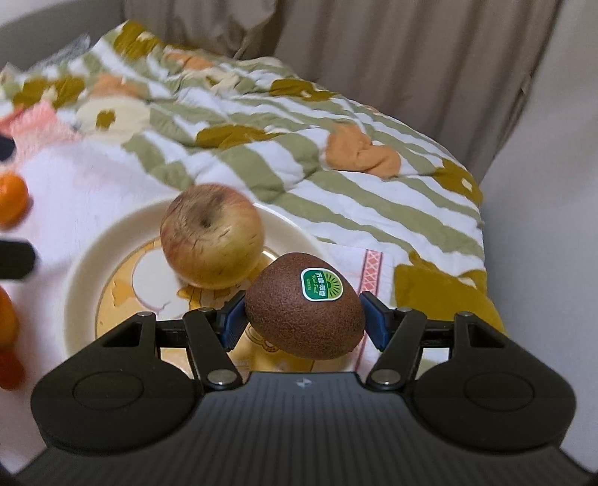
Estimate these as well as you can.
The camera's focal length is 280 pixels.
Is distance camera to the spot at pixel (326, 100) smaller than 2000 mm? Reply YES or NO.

YES

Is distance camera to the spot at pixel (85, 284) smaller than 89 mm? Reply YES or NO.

NO

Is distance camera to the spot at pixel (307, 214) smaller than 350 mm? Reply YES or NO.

NO

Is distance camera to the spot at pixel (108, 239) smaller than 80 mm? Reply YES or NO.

NO

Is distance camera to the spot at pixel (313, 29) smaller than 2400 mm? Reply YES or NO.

YES

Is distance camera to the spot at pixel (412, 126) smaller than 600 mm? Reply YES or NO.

NO

